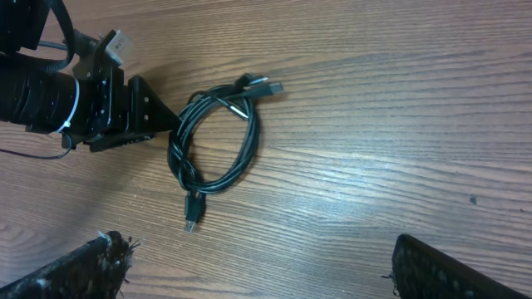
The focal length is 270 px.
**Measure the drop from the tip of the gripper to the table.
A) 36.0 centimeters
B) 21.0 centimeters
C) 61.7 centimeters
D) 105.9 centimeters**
B

